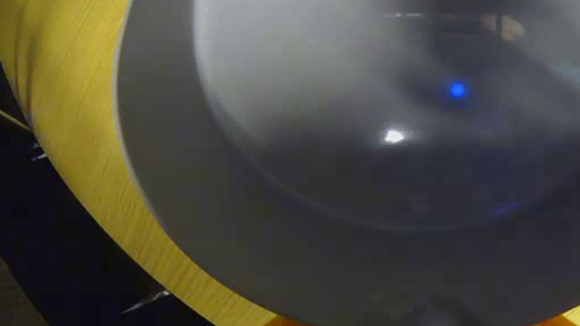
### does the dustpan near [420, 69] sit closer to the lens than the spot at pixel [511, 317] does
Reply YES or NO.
NO

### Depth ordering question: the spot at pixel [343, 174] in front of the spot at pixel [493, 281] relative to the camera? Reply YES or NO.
NO

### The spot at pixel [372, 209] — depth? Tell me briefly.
Looks like 5.5 in.

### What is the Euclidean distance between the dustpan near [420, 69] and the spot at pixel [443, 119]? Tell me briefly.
Looks like 0.9 in.

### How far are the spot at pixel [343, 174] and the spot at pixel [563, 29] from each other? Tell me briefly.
roughly 4.3 in

